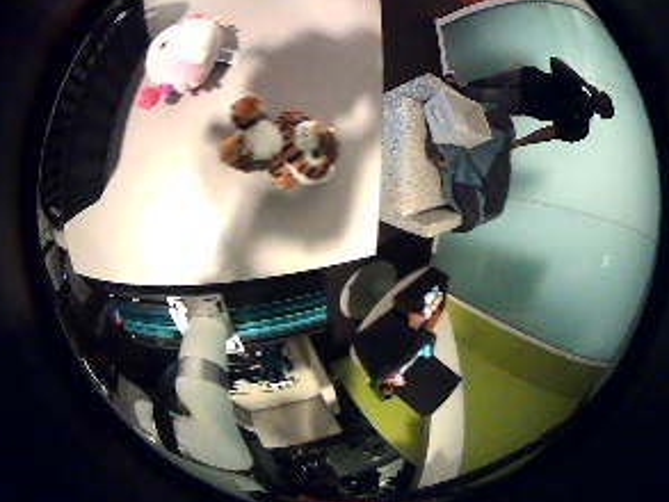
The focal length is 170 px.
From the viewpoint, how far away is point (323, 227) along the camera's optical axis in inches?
12.66

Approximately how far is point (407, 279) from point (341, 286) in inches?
22.48

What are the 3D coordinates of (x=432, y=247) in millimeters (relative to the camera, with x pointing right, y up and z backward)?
(1172, -6, -1879)

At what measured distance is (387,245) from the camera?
1513 mm

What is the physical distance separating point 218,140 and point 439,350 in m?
1.835

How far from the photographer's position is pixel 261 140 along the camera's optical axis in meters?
0.172

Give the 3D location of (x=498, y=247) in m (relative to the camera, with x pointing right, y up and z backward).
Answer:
(1.601, -0.078, -1.250)

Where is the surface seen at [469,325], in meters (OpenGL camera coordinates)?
(1.372, -0.881, -1.462)

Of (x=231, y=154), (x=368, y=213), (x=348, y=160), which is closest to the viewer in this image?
(x=231, y=154)

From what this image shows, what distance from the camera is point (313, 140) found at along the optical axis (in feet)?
0.603

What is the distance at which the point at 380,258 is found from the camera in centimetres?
153.7

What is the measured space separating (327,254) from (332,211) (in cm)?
8.9

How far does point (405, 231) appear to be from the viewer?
1.553 metres

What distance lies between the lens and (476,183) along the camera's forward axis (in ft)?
2.572

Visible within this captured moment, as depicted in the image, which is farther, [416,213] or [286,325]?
[416,213]

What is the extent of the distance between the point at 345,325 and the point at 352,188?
5.156ft

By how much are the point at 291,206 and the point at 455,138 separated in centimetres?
86.2

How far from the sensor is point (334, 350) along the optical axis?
5.691ft

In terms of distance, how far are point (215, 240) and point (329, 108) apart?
301 mm

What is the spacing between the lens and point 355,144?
27.8cm

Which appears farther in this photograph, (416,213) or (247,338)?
(416,213)

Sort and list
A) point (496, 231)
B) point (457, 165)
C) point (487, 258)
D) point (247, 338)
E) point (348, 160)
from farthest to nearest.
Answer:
point (487, 258) > point (496, 231) > point (457, 165) > point (247, 338) > point (348, 160)
